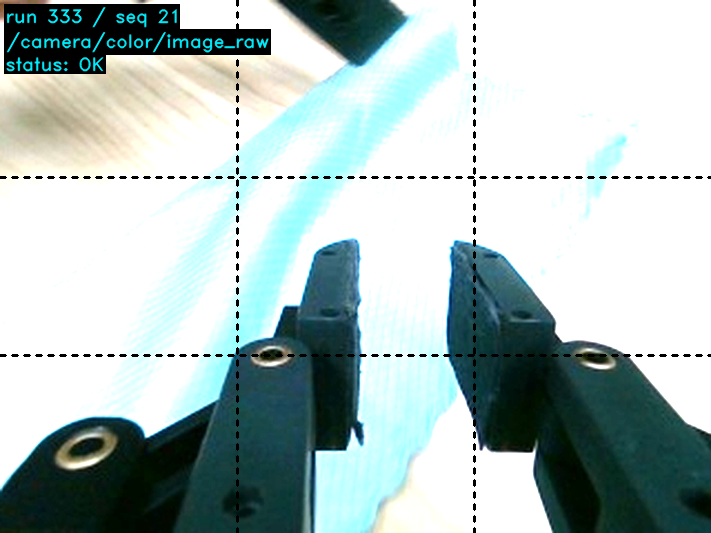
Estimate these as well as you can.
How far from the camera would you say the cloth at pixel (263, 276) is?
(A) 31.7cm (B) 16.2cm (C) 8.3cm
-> B
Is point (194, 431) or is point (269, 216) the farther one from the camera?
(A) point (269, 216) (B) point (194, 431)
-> A
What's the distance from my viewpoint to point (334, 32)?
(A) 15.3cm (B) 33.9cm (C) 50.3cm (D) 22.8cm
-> A
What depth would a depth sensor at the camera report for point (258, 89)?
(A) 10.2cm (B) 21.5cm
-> B
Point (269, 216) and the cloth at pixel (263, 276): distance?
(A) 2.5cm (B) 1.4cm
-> A
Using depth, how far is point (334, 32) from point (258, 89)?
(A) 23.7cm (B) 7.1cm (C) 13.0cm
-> B
